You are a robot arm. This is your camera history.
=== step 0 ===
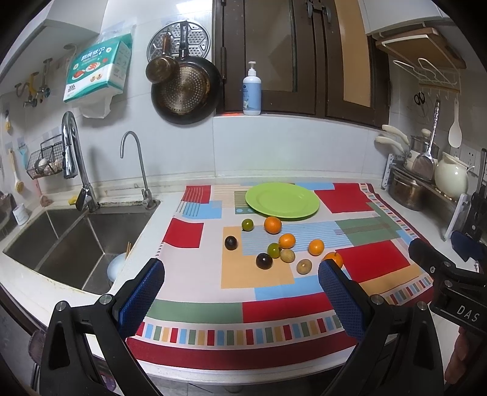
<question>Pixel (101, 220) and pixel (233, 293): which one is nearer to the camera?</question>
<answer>It's pixel (233, 293).</answer>
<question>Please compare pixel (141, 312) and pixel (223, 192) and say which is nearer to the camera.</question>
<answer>I'd say pixel (141, 312).</answer>
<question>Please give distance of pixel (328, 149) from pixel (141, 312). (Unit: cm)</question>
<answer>68.4 cm or so.</answer>
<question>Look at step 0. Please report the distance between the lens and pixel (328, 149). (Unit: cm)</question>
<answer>59.4 cm or so.</answer>
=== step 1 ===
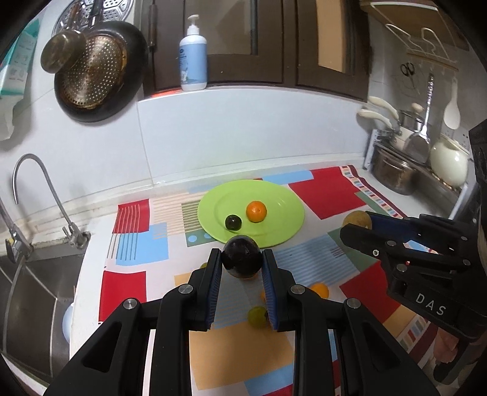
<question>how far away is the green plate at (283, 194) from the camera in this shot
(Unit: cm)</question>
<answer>That's 42.0 cm.</answer>
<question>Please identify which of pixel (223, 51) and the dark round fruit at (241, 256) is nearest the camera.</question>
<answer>Closer: the dark round fruit at (241, 256)</answer>
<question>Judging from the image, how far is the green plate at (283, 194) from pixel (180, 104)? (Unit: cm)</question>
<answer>approx 30.0 cm</answer>
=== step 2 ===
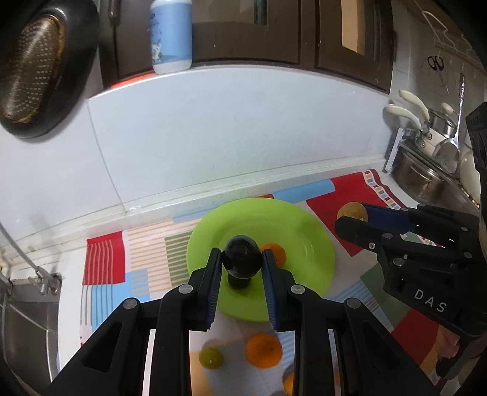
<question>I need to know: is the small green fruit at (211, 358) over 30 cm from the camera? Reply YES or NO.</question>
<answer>NO</answer>
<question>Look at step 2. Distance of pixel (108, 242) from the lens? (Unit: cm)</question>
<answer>About 26.7 cm from the camera.</answer>
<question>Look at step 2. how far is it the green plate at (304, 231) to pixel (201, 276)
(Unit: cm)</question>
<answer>It comes to 23.5 cm.</answer>
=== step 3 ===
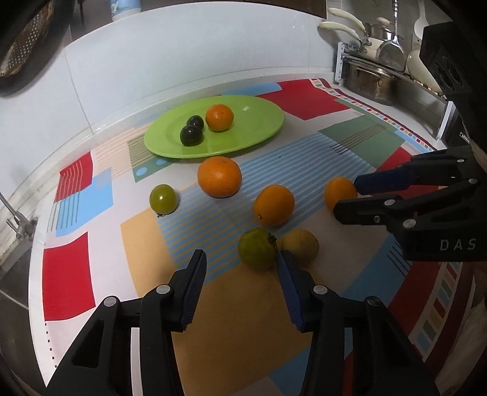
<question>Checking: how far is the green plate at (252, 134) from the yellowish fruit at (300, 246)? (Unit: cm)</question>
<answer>The distance is about 17.0 cm.</answer>
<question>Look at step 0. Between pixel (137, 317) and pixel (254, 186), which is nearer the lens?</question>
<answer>That would be pixel (137, 317).</answer>
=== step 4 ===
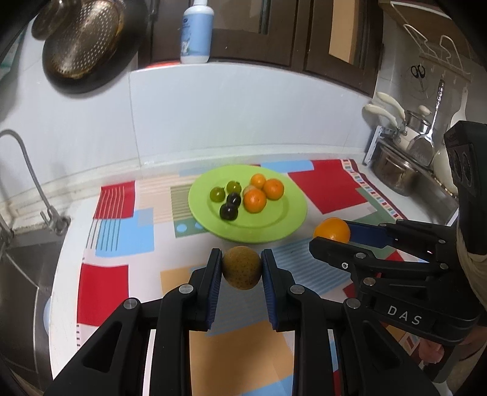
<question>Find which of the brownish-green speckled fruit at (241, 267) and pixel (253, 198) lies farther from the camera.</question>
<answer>Pixel (253, 198), I'd say.</answer>
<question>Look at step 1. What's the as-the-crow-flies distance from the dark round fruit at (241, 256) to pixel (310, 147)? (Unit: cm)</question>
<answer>Estimated: 48.2 cm.</answer>
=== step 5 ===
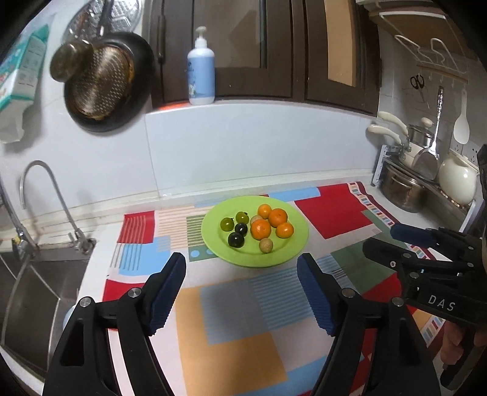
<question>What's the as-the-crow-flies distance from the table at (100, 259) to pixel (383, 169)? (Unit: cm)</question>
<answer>roughly 86.1 cm</answer>
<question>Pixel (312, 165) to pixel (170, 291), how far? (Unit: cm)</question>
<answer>49.6 cm or so.</answer>
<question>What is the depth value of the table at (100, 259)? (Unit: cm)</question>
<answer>Roughly 30.5 cm.</answer>
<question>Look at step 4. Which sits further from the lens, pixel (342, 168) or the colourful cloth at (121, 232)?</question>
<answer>Pixel (342, 168) lies farther out.</answer>
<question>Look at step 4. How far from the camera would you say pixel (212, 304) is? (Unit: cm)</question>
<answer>Pixel (212, 304) sits about 7.6 cm away.</answer>
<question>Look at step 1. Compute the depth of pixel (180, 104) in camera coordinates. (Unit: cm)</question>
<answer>It's about 33.2 cm away.</answer>
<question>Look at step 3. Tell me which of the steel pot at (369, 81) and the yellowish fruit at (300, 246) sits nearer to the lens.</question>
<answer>The closer one is the yellowish fruit.</answer>
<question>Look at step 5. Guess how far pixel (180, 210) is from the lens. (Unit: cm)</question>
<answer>42.5 cm from the camera.</answer>
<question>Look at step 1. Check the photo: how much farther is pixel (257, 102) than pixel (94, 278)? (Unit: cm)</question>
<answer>Pixel (257, 102) is 13.4 cm farther back.</answer>
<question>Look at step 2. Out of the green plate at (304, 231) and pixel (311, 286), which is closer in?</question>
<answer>Pixel (311, 286) is closer.</answer>
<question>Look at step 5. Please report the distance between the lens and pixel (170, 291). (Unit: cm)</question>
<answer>It's about 8.5 cm away.</answer>
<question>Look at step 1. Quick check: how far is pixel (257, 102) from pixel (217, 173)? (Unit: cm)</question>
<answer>I'd say 19.6 cm.</answer>
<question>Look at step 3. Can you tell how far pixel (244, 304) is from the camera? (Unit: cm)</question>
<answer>It's 11.5 cm away.</answer>
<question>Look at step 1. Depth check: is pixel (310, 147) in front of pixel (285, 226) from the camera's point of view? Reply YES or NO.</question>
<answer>NO</answer>
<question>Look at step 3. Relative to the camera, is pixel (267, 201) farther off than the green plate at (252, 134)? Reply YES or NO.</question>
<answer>NO</answer>
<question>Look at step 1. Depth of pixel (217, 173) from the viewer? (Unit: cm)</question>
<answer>The camera is 45.1 cm from pixel (217, 173).</answer>
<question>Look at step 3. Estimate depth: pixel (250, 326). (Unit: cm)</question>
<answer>10.5 cm, roughly.</answer>
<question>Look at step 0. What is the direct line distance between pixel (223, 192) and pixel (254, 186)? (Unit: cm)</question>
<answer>Looks like 10.1 cm.</answer>
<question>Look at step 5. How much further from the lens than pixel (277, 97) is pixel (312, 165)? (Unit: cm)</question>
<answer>6.5 cm.</answer>
